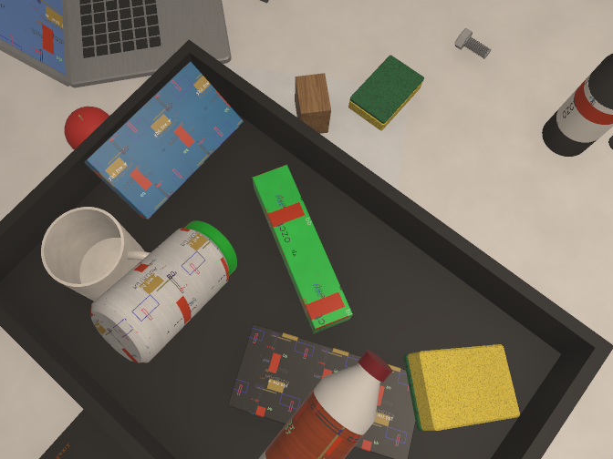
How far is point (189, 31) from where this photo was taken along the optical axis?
0.757m

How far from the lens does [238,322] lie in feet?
2.099

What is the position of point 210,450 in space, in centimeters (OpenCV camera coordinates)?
(-10.8, 24.8, 59.4)

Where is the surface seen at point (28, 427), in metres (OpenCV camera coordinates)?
(-0.319, 0.229, 0.596)

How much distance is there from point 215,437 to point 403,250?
0.314m

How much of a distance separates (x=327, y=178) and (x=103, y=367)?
1.180ft

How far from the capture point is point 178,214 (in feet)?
2.231

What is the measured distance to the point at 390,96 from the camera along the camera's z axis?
71.7cm

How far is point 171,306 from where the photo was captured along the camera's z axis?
0.504m

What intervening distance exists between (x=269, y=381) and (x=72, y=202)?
0.343 meters

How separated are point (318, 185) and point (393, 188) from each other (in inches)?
4.48

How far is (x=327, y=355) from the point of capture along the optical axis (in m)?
0.561

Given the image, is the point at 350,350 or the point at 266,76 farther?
the point at 266,76

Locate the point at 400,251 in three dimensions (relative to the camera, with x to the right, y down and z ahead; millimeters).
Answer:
(116, 28, 675)

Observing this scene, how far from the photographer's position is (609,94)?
600 millimetres

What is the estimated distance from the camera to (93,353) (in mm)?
622

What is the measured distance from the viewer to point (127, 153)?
0.610m

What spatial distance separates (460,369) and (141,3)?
0.653 meters

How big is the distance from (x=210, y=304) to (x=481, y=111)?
0.443 metres
